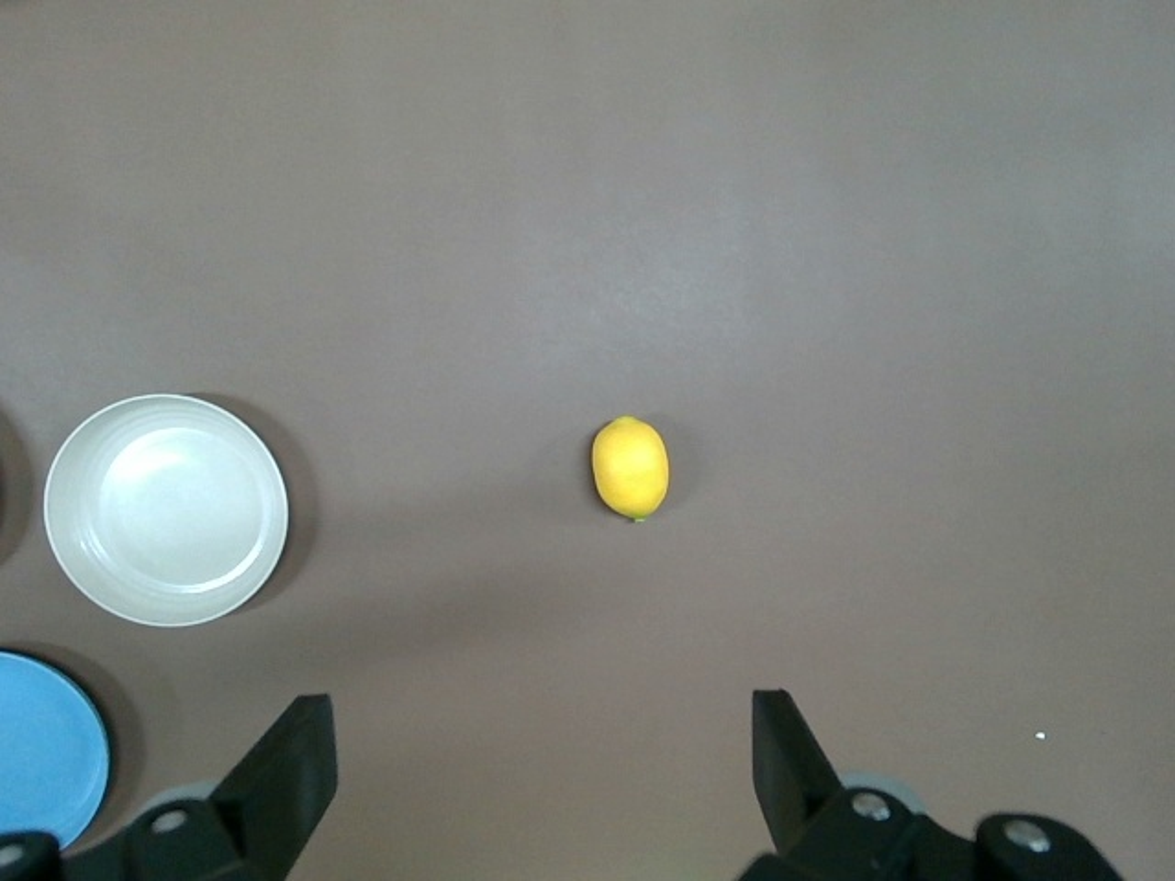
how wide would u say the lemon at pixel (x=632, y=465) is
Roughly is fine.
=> About 7 cm across.
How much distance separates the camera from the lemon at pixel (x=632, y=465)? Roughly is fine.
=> 58 cm from the camera.
